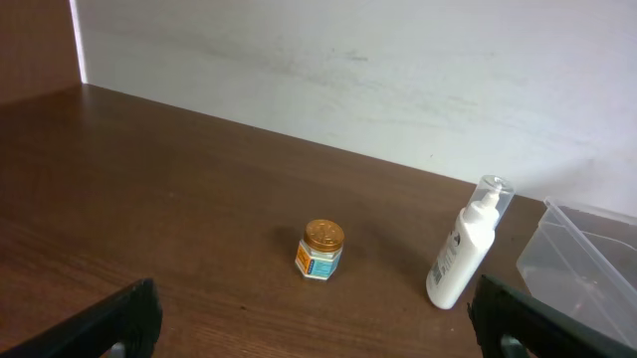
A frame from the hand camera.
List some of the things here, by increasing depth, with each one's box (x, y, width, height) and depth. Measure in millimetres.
1. white pump bottle: [426, 176, 87, 133]; 286 mm
2. small jar: [296, 220, 48, 60]; 302 mm
3. clear plastic bin: [517, 198, 120, 150]; 304 mm

